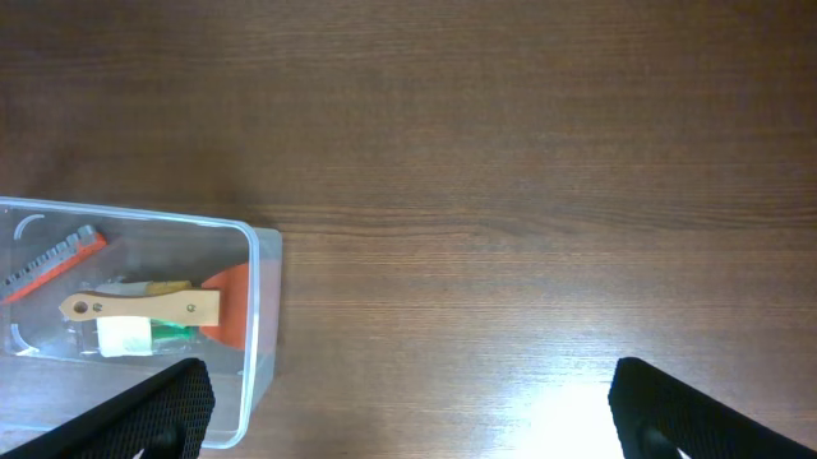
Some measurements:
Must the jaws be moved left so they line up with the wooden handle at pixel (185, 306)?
yes

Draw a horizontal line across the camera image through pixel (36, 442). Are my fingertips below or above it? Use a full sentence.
The fingertips appear above pixel (36, 442) in the camera image.

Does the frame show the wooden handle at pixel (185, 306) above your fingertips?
Yes.

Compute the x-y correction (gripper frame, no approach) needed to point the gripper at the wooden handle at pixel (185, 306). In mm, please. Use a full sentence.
Move the gripper 207 mm to the left and 156 mm down.

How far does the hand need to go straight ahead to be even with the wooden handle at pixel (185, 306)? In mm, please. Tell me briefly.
Approx. 247 mm.

